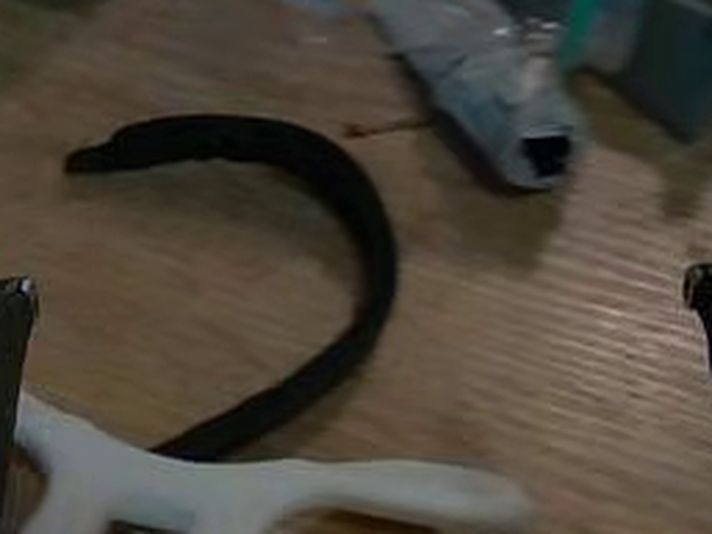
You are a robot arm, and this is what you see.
[request] Length of the straight line joining point (306, 125) and the curved black strap @ (375, 261)? No need to be exact. Spell it out.
[reply] Five centimetres.
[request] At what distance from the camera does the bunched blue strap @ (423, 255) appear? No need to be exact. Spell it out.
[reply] Not in frame.
[request] what is distance of point (67, 139) to the camera
No need to be exact. Spell it out.
[reply] Twenty-seven centimetres.
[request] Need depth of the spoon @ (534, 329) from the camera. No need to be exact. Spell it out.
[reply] Not in the image.
[request] How much is the distance from point (375, 34) to point (688, 78)? No need to be exact. Spell it out.
[reply] Eight centimetres.
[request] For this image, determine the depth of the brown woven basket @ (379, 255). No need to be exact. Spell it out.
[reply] No brown woven basket in this image.
